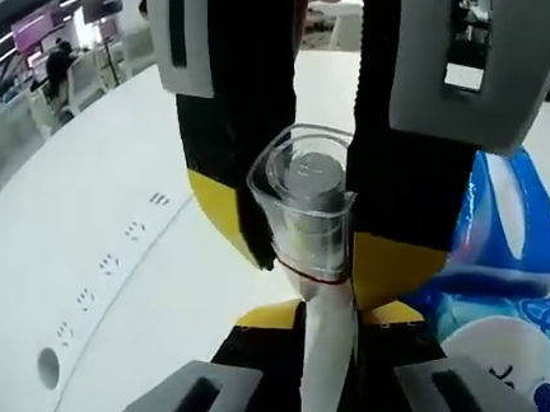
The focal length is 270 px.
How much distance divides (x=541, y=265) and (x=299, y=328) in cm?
12.3

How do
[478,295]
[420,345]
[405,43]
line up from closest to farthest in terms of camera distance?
1. [405,43]
2. [420,345]
3. [478,295]

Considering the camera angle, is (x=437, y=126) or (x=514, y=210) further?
(x=514, y=210)

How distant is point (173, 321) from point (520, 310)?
0.201 meters

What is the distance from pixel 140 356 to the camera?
0.498 ft

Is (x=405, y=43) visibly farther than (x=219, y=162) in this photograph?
No

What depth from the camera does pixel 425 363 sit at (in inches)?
2.29

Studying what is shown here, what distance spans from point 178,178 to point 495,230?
0.278 metres

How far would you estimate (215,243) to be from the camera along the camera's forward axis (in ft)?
0.688

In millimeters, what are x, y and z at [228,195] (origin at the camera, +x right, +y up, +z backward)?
(-13, 3, -76)

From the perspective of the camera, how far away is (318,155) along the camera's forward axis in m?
0.070

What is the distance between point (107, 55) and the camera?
2294 mm

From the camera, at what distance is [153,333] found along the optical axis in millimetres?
163

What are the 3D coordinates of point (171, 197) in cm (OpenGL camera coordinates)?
(-10.4, 0.7, -25.8)

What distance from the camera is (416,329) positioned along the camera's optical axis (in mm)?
76

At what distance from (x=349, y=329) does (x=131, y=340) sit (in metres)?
0.152

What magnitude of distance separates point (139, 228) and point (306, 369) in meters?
0.191

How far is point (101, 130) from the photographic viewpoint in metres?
0.444

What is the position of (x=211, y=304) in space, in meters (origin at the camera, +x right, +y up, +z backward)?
(-0.045, -0.067, -0.174)

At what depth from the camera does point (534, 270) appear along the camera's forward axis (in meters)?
0.084

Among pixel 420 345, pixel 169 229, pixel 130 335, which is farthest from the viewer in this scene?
pixel 169 229

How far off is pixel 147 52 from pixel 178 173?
2.584 m

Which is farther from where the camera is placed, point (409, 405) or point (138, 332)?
point (138, 332)
